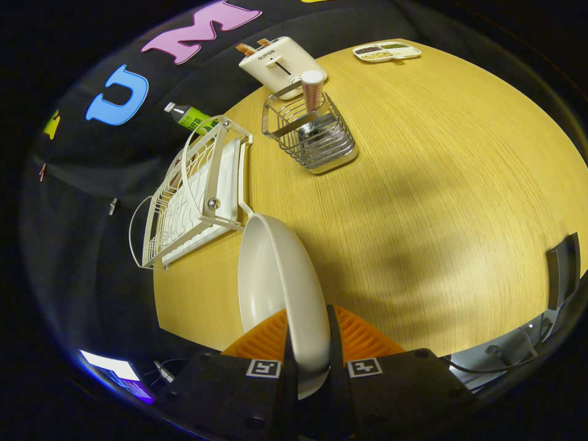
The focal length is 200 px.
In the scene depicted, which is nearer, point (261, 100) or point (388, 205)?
point (388, 205)

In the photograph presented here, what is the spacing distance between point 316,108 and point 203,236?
298mm

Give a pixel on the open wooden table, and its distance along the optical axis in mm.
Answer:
[438,184], 154 mm

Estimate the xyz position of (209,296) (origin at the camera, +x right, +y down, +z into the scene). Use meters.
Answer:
(-0.157, 0.155, 0.318)

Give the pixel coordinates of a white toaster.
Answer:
(278, 61)

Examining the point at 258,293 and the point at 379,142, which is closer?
the point at 379,142

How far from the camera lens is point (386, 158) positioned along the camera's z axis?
0.648 ft

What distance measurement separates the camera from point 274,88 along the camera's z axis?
32.3 centimetres

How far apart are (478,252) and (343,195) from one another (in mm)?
156

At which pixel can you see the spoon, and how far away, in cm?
[312, 92], 10.7 cm

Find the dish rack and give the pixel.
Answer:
(193, 196)

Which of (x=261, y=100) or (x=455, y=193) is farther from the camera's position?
(x=261, y=100)

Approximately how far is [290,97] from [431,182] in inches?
13.54

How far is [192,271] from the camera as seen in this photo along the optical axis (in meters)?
0.377

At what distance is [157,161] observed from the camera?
0.802 meters

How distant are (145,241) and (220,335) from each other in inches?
15.09

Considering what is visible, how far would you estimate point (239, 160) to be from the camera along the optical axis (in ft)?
1.159

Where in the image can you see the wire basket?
[312,138]

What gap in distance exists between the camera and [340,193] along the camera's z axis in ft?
0.728

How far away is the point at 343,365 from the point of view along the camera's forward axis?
0.202 feet

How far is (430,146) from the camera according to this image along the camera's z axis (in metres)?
0.167

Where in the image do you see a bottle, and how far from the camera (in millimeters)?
(190,116), 395 millimeters

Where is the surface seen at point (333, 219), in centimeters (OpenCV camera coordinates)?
(4.3, -0.1, 21.7)
